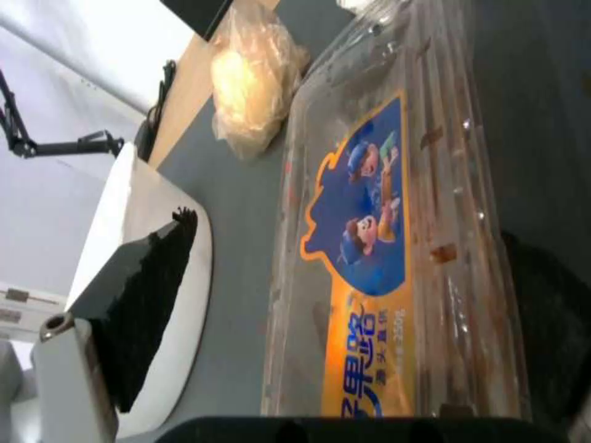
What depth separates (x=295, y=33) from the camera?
0.28 m

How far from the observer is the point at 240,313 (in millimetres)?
236

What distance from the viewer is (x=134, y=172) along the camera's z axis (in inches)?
10.00

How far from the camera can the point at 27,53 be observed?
758 millimetres

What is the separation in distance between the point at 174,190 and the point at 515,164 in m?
0.28

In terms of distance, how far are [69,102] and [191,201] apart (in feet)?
2.61

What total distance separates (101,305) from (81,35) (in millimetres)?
931

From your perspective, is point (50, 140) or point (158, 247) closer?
point (158, 247)

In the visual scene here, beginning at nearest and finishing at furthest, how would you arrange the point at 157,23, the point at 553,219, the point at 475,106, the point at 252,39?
the point at 553,219 < the point at 475,106 < the point at 252,39 < the point at 157,23

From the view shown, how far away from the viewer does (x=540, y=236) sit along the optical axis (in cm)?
10.8

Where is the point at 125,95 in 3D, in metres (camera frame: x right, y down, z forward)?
(-0.521, -0.286, 0.904)

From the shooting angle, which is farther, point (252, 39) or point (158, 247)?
point (252, 39)

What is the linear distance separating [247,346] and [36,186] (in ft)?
3.61

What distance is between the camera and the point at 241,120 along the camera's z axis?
0.23 m

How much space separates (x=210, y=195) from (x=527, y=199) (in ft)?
0.96

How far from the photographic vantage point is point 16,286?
0.86 m

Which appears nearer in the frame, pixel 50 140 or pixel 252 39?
pixel 252 39

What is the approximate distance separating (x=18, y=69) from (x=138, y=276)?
102.2 centimetres

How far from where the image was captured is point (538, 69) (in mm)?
122

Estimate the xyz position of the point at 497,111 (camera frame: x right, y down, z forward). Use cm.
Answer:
(8.6, -3.5, 12.9)

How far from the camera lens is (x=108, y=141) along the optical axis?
0.75 m

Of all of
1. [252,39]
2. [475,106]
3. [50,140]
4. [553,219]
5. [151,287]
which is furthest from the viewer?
[50,140]

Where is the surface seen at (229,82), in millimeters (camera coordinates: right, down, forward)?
(-52, -79, 228)
